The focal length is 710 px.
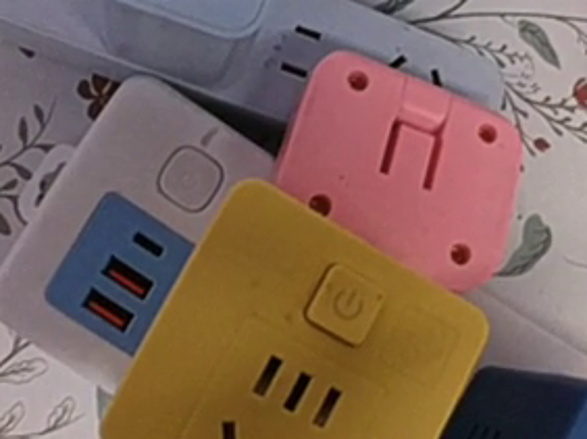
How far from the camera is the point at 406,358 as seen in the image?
13.3 cm

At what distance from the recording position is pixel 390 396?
0.432 feet

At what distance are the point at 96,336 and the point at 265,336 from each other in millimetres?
69

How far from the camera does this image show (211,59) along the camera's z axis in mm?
170

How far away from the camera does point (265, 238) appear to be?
131 millimetres

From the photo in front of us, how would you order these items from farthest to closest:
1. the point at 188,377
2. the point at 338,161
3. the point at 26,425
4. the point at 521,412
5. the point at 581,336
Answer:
the point at 581,336 > the point at 26,425 > the point at 338,161 > the point at 521,412 > the point at 188,377

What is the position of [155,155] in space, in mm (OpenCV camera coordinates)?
(-37, -17, 188)

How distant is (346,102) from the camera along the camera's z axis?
18.3cm

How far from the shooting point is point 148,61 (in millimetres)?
185

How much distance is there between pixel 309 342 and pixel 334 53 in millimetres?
102

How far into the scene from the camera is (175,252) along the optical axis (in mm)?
186

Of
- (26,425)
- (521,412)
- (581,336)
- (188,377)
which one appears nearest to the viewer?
(188,377)

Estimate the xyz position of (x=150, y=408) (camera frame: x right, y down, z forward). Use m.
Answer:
(-0.026, 0.034, 0.124)

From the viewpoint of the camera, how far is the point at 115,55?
0.191 m

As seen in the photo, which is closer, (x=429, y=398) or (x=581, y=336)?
(x=429, y=398)

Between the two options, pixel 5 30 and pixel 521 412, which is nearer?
pixel 521 412

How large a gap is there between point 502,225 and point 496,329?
0.034 m

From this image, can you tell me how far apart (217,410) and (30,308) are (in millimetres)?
76

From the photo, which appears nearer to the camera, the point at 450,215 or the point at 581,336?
the point at 450,215

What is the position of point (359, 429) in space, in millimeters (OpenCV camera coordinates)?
(12, 40, 130)

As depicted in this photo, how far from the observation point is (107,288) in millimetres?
181

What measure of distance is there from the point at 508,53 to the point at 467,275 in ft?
0.342

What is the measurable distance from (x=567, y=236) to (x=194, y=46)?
0.496 ft
